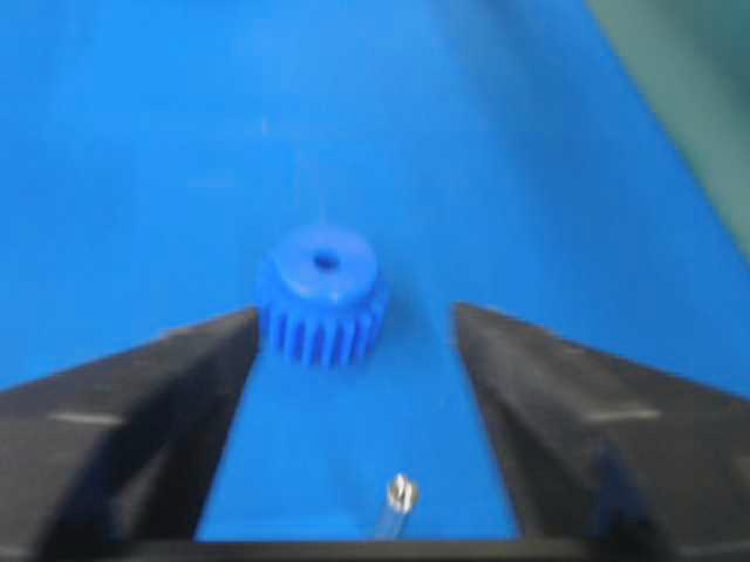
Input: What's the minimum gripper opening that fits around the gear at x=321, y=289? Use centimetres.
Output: Maybe 6.2 centimetres.
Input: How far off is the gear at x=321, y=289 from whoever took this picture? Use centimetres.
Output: 34.4 centimetres, roughly.
